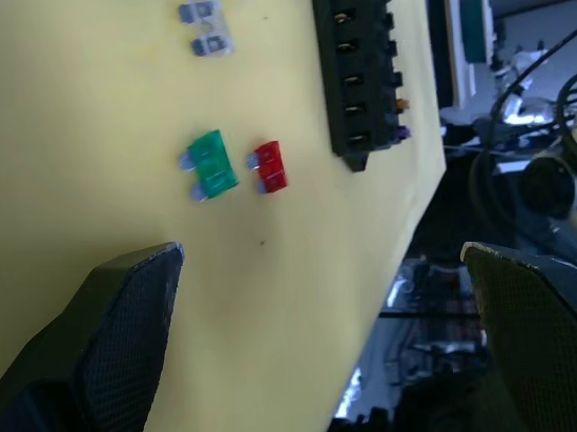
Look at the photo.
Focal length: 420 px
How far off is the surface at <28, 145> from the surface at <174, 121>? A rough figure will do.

4 cm.

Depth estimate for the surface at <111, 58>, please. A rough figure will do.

10 cm.

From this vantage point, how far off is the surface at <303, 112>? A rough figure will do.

19 cm.

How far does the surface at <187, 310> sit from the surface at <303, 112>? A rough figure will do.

12 cm.

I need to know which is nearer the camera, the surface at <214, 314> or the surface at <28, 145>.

The surface at <28, 145>.

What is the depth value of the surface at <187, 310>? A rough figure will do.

11 cm.

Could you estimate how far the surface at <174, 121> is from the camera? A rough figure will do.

11 cm.

